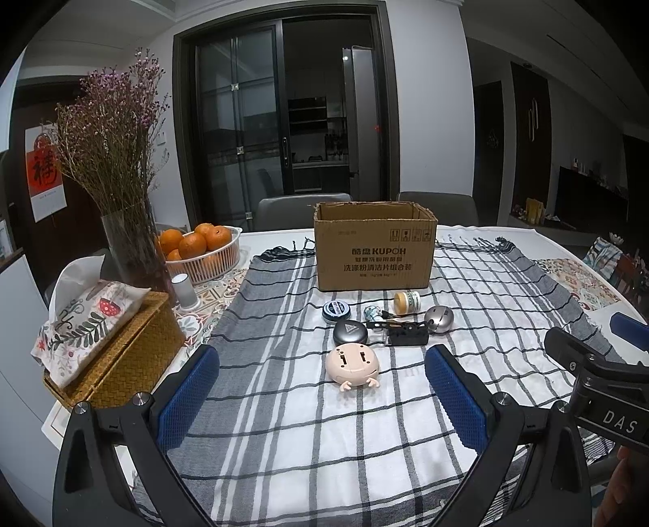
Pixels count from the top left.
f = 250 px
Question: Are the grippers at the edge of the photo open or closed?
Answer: The grippers are open, with their blue-padded jaws spread apart.

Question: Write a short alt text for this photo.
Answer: Robot grippers reach over a dining table set with a cardboard box, a basket of oranges, dried flowers and several small objects.

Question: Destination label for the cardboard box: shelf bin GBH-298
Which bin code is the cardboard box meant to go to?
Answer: Shelf bin GBH-298

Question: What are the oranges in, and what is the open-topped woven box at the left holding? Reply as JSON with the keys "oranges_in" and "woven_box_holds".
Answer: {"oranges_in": "a white basket", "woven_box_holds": "a patterned packet of tissues"}

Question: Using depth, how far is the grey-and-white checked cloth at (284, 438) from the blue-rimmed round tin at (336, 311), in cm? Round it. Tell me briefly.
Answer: Close to 23 cm.

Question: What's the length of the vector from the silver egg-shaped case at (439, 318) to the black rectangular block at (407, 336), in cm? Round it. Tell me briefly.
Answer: Around 6 cm, point to point.

